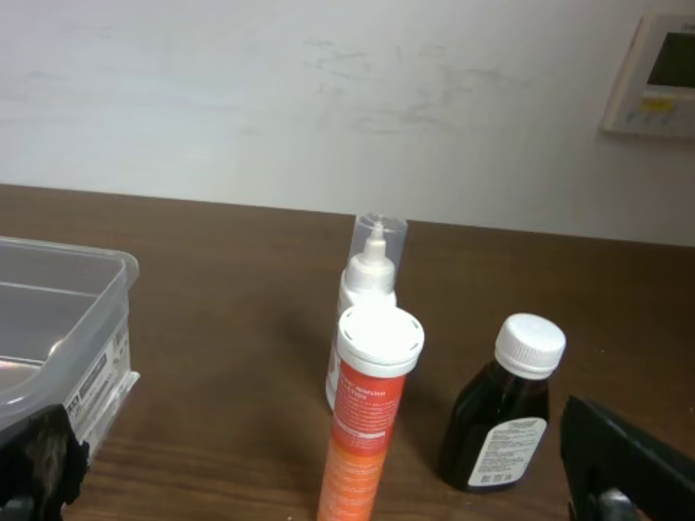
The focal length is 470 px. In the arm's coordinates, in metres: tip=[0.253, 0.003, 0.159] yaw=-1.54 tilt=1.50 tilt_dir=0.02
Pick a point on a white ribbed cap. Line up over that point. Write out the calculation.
White ribbed cap: at (532, 340)
Spot straight below the gripper: below the picture
Offset right in the picture ~ 0.119 m
Offset up in the picture ~ 0.115 m
Picture right, in the arm's axes = (cos(yaw), sin(yaw)) = (cos(-1.54), sin(-1.54)) = (0.031, -1.000)
Picture up, in the arm's axes = (-sin(yaw), cos(yaw)) = (1.000, 0.031)
Move = offset right * picture right + offset up * picture up = 0.119 * (0.031, -1.000) + 0.115 * (1.000, 0.031) = (0.119, -0.115) m
Goal = tip + move = (0.253, 0.003) + (0.119, -0.115) = (0.372, -0.112) m
Distance to move = sqrt(0.119**2 + (-0.115)**2) = 0.165 m
Already lined up (within 0.02 m)? 0.165 >= 0.02, so no
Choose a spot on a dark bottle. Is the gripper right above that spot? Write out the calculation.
Dark bottle: at (497, 426)
Spot straight below the gripper: below the picture
Offset right in the picture ~ 0.113 m
Offset up in the picture ~ 0.109 m
Picture right, in the arm's axes = (cos(yaw), sin(yaw)) = (cos(-1.54), sin(-1.54)) = (0.031, -1.000)
Picture up, in the arm's axes = (-sin(yaw), cos(yaw)) = (1.000, 0.031)
Move = offset right * picture right + offset up * picture up = 0.113 * (0.031, -1.000) + 0.109 * (1.000, 0.031) = (0.113, -0.110) m
Goal = tip + move = (0.253, 0.003) + (0.113, -0.110) = (0.366, -0.107) m
Distance to move = sqrt(0.113**2 + (-0.110)**2) = 0.158 m
Lined up (within 0.02 m)? 0.158 >= 0.02, so no
